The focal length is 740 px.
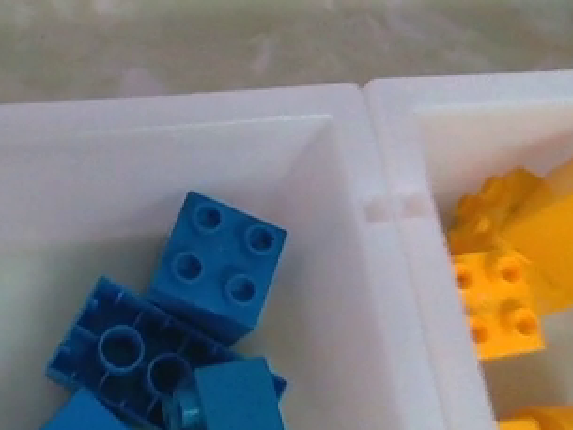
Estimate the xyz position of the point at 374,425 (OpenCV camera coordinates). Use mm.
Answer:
(21, 51, 181)

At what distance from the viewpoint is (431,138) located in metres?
0.216

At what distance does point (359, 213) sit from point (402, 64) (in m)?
0.137

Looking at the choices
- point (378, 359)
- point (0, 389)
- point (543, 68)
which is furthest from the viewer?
point (543, 68)

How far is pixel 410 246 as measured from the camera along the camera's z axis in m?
0.186

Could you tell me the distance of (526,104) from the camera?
213 mm

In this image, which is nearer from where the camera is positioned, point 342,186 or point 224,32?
point 342,186

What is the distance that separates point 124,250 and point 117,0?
10.0 centimetres

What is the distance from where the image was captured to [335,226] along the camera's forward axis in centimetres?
19.2

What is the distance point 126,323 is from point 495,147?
0.122 m

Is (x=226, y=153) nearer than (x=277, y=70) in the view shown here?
Yes

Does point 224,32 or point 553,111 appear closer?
point 553,111

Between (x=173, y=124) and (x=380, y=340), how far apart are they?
0.071 meters

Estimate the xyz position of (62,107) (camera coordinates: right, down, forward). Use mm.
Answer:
(-53, -26, 171)

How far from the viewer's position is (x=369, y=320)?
18.0 centimetres

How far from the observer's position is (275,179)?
0.213m

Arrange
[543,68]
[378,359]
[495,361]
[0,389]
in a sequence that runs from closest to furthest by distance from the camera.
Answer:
[378,359] < [0,389] < [495,361] < [543,68]

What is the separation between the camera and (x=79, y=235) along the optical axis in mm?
232

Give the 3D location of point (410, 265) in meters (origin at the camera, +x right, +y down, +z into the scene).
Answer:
(0.029, 0.012, 0.184)

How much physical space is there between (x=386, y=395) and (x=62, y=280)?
0.110m

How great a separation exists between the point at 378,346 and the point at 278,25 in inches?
6.27

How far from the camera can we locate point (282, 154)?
0.659 feet

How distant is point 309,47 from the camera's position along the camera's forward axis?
0.967 feet
